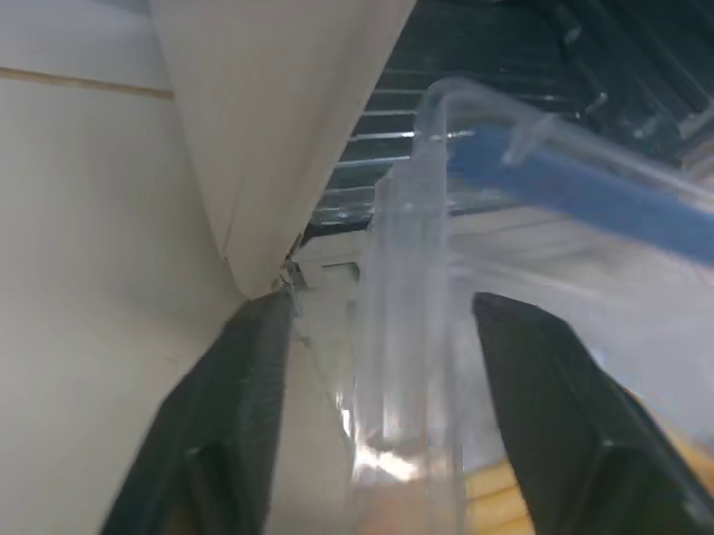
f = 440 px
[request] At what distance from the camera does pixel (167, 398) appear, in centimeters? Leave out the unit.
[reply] 6.8
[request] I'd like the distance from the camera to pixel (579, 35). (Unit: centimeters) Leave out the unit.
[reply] 29.4
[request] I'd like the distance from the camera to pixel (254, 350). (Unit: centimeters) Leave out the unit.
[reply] 7.3
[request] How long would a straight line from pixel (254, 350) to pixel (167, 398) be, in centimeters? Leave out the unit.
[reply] 1.5
